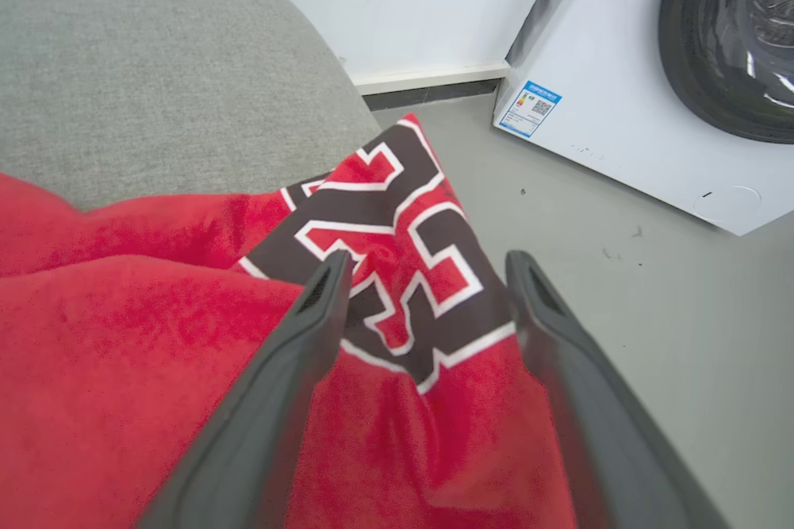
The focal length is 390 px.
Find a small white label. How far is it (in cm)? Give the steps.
Pixel: (535, 101)
Edge pixels: (516, 131), (544, 88)
Span in pixels = sqrt((544 - 516)^2 + (131 - 88)^2) = 51 px
Real span: about 9.9 cm
Depth = focal length * real span / span in pixels = 390 * 9.9 / 51 = 75.7 cm
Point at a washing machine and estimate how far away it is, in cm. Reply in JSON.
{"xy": [722, 75], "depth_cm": 55.3}
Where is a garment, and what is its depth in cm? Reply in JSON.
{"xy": [97, 313], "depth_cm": 9.5}
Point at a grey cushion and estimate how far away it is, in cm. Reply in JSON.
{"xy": [129, 78], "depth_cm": 17.8}
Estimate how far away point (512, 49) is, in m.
0.757
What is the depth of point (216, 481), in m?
0.055
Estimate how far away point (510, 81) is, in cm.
75.9
